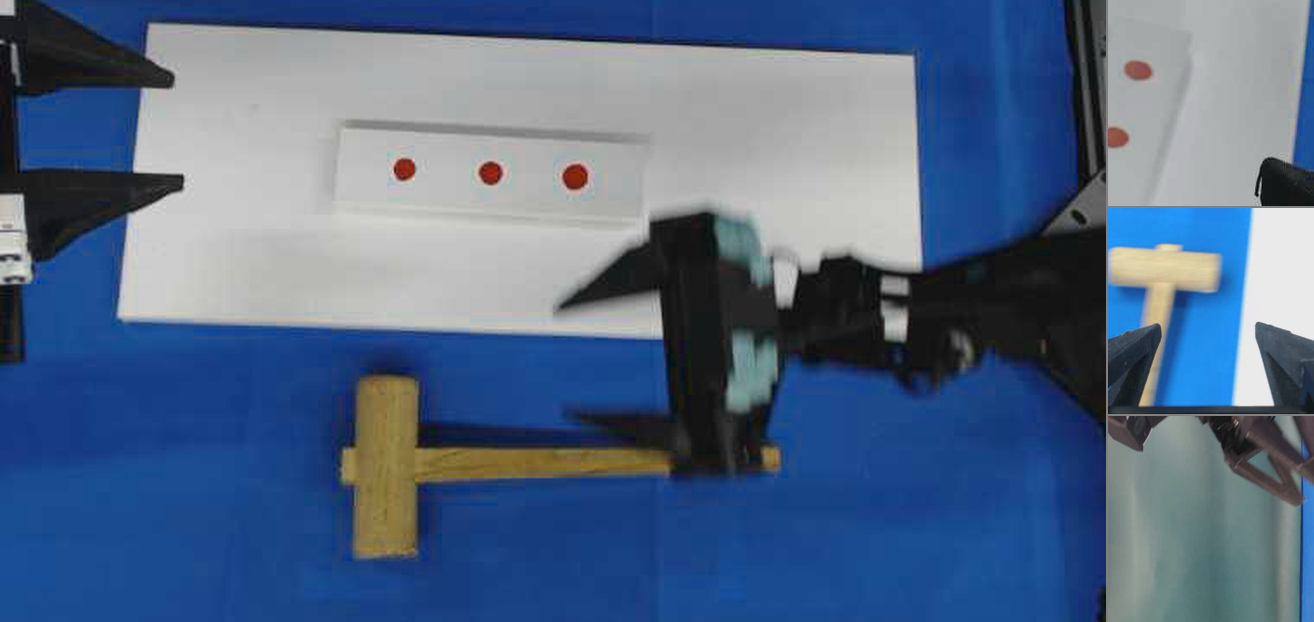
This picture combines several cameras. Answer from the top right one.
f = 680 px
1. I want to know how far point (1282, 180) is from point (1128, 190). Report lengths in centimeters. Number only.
24.9
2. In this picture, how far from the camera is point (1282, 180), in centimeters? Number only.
14.7
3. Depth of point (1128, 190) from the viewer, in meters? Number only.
0.385
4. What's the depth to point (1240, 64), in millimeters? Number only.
501
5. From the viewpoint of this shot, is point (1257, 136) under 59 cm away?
yep
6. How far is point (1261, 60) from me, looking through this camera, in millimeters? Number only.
508
